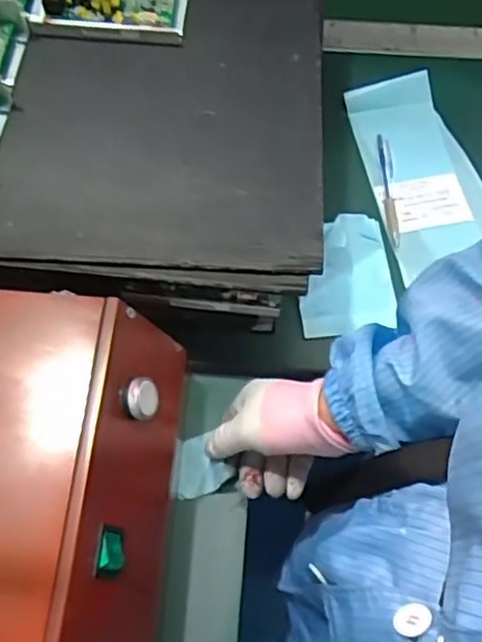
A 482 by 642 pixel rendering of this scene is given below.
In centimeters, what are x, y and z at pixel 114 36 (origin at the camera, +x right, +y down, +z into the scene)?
(-10.9, -24.7, 55.4)

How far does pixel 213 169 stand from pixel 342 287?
184 mm

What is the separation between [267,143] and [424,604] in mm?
356

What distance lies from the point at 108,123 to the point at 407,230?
1.021ft

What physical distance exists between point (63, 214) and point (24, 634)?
11.16 inches

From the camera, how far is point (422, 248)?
63.8cm

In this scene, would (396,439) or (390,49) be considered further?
(390,49)

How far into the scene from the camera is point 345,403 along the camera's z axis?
0.431 m

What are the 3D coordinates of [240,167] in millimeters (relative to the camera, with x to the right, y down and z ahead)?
(0, -123, 514)

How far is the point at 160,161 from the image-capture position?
514 mm

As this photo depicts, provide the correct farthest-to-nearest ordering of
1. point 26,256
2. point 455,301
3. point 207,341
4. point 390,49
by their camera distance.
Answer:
1. point 390,49
2. point 207,341
3. point 26,256
4. point 455,301

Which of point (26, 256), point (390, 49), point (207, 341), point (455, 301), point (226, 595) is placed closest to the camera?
point (455, 301)

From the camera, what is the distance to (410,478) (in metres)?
0.411

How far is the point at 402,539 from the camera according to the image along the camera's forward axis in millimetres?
374

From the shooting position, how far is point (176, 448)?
55.1 centimetres

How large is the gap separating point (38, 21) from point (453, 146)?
43.5cm

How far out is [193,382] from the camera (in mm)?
578

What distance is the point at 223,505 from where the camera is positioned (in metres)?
0.542

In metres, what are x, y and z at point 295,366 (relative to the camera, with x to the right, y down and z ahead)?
(0.051, 0.043, 0.602)

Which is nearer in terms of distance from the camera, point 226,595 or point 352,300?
point 226,595

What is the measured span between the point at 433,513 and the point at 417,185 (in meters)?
0.393

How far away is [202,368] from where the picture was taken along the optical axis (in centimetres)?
59.0

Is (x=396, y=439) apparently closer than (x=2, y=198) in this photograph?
Yes
